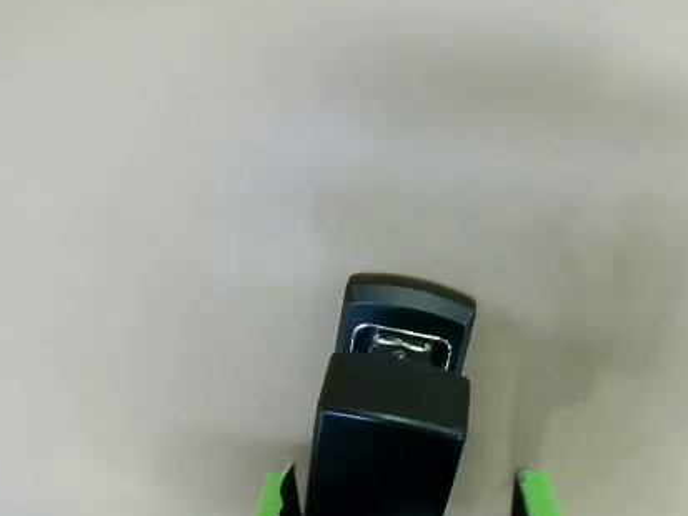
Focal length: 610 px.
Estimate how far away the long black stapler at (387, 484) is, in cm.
10.8
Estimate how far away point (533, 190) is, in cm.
14.4
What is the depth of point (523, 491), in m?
0.132
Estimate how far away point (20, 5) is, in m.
0.134
